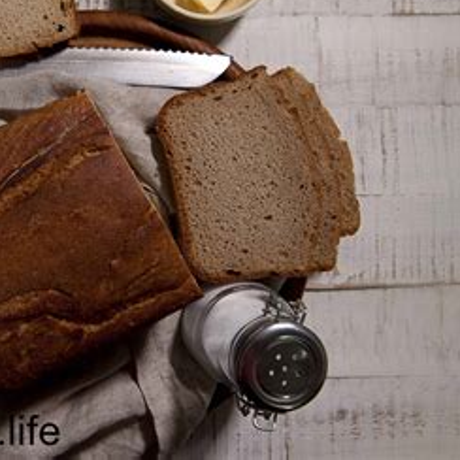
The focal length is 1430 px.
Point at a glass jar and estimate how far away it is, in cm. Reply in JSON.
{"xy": [257, 349], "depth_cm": 72.5}
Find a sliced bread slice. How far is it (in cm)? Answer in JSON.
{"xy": [242, 183], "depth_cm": 85.2}
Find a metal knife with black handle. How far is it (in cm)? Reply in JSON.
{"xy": [6, 68], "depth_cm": 88.6}
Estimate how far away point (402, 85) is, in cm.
94.9
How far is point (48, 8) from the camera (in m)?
0.88
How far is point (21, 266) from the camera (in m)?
0.77
